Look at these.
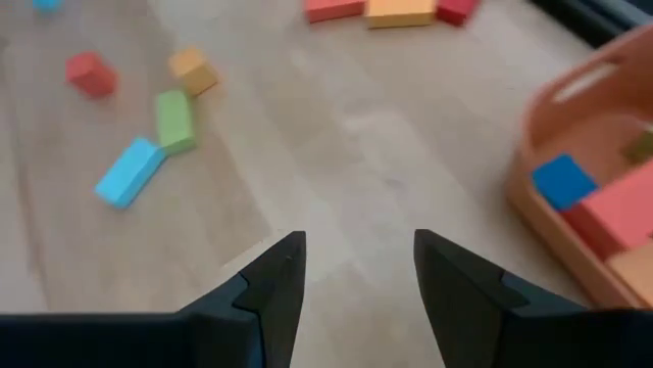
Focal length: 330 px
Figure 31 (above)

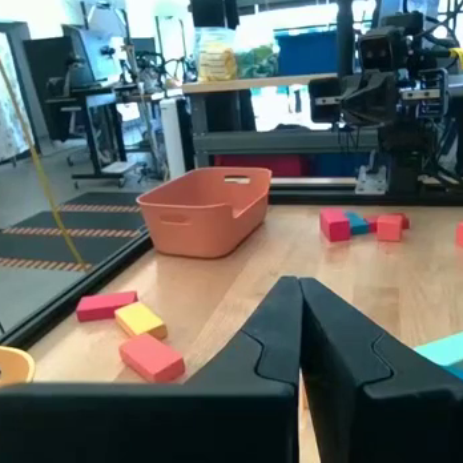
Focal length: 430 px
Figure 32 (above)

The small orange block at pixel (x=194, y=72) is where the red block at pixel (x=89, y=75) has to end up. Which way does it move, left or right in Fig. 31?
Right.

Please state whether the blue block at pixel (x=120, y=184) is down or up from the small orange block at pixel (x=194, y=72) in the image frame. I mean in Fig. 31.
Down.

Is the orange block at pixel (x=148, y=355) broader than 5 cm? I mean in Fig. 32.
No.

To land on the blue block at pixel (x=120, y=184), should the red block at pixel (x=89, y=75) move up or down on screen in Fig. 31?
Down.

